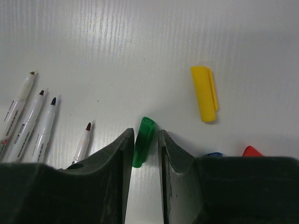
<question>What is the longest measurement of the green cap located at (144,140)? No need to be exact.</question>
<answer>It's about 4 centimeters long.</answer>
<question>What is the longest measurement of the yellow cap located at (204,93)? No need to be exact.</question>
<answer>It's about 4 centimeters long.</answer>
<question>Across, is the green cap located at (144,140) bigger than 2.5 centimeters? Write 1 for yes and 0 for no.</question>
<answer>0</answer>
